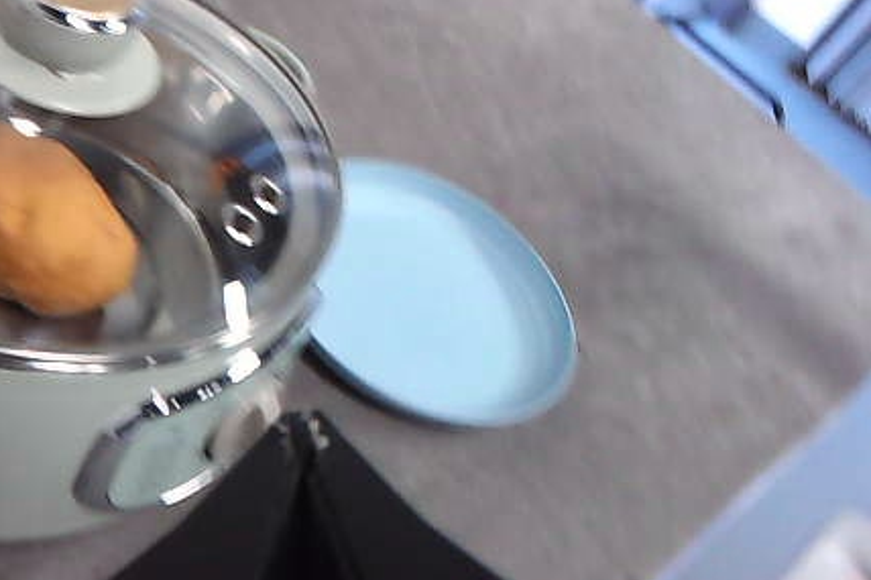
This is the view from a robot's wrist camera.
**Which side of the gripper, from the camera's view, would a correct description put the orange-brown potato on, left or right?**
Left.

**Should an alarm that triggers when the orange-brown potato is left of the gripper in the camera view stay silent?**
No.

